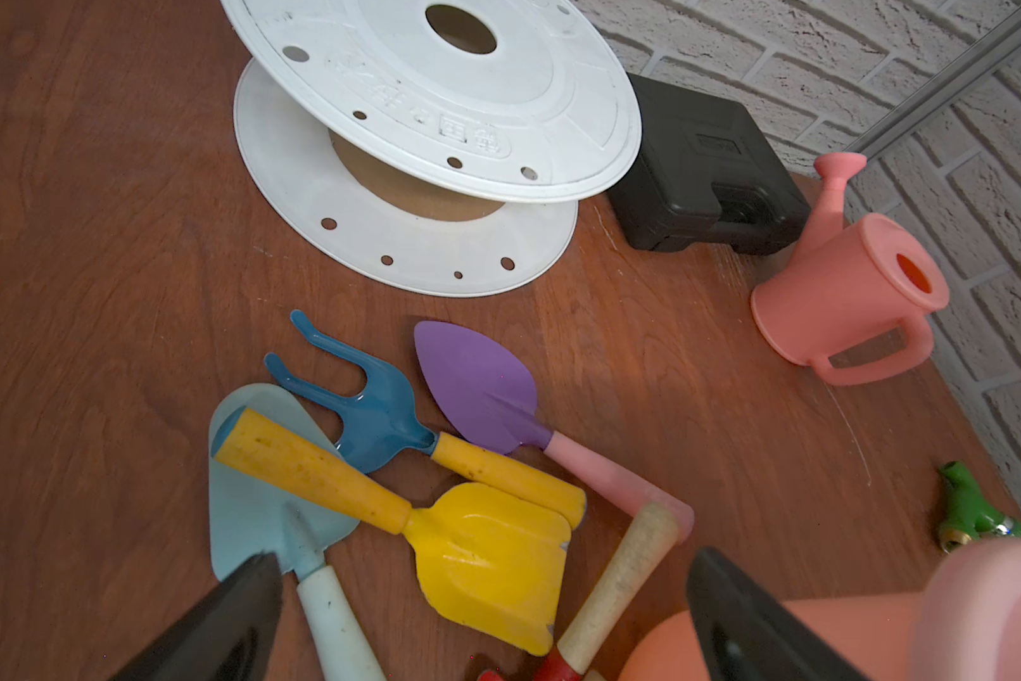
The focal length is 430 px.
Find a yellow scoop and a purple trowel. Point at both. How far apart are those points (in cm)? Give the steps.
Yellow scoop: pixel (489, 542), depth: about 23.4 cm
Purple trowel: pixel (481, 384), depth: about 29.0 cm
Difference in the image plane: about 7.4 cm
Depth difference = 29.0 - 23.4 = 5.6 cm
Straight-line distance = sqrt(difference in the image plane^2 + depth difference^2) = sqrt(7.4^2 + 5.6^2) = 9.3 cm
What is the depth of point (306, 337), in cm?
25.9
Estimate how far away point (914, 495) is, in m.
0.42
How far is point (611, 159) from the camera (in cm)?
29.5
